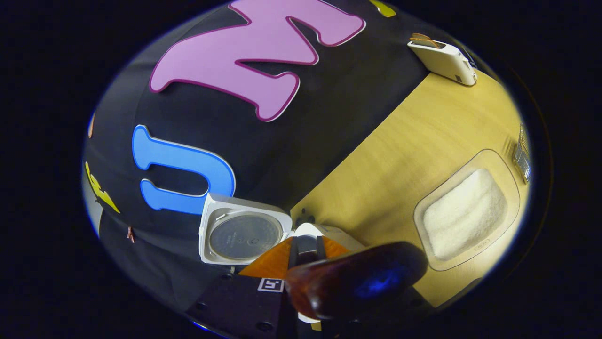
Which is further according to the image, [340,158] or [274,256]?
[340,158]

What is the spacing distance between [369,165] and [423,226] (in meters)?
0.292

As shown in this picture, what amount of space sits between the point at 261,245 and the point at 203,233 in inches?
6.56

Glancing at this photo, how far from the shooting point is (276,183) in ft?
1.524

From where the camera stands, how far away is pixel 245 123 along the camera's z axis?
26.1 centimetres

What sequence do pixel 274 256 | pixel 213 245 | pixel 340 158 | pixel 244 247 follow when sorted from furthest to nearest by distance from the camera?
pixel 340 158
pixel 244 247
pixel 213 245
pixel 274 256

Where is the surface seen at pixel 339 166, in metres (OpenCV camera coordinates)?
(0.152, -0.032, 0.580)

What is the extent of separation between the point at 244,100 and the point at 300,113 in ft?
0.404

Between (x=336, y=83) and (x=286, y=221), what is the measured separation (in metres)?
0.390

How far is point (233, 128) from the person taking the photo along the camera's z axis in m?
0.259

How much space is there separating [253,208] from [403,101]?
603 millimetres

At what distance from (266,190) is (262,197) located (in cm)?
5.0

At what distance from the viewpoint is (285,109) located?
0.271m

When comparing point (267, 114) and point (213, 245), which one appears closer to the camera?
point (267, 114)

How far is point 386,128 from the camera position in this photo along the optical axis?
1.435 feet

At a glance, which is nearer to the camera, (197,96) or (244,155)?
(197,96)

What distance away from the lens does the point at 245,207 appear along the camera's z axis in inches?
11.32

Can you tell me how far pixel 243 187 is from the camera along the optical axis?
0.404 metres

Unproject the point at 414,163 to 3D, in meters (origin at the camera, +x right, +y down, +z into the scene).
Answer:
(0.312, -0.034, 0.331)

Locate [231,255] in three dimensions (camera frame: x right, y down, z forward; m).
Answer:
(-0.190, 0.250, 0.323)

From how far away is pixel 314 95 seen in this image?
0.272 m

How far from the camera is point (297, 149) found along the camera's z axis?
0.381 metres

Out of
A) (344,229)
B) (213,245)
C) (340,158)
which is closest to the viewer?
(213,245)
